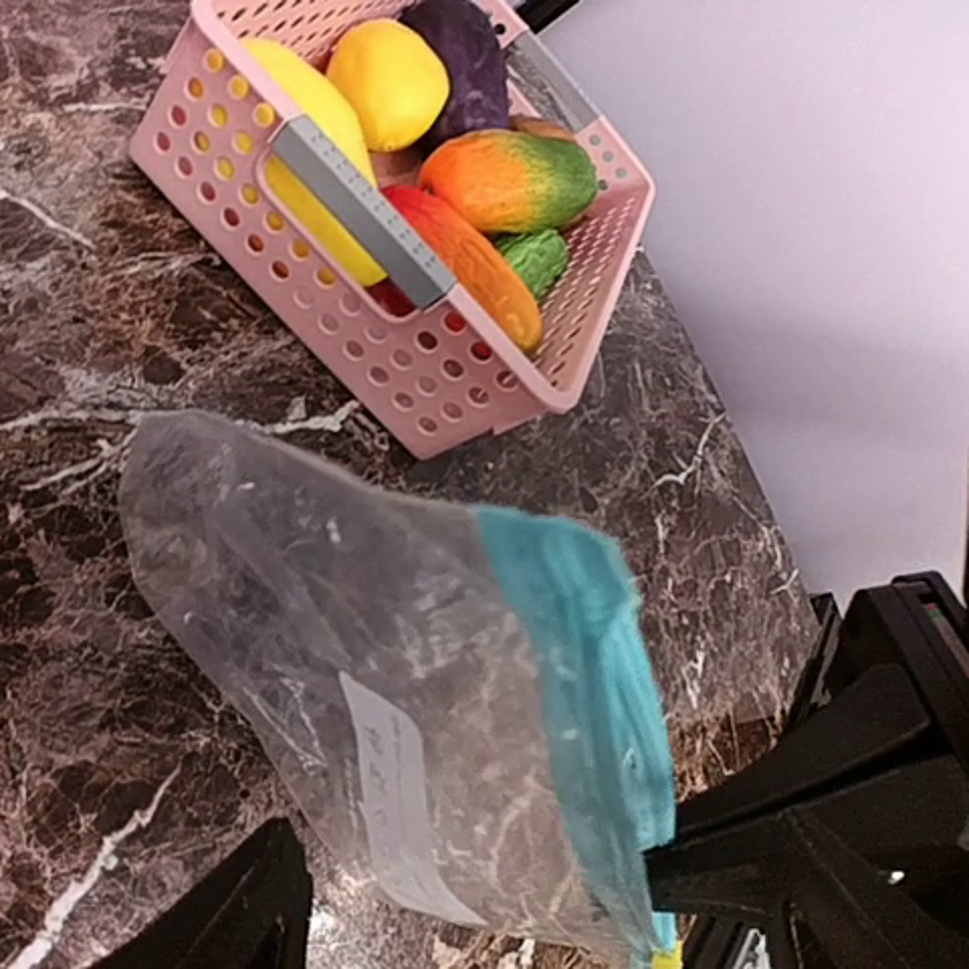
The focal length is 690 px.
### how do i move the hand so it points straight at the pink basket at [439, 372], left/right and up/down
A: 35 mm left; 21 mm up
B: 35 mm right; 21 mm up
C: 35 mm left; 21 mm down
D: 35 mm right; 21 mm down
A: 35 mm left; 21 mm up

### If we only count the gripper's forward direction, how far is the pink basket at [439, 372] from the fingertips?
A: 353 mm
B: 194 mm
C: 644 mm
B: 194 mm

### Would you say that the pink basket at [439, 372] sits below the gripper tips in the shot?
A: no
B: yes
A: no

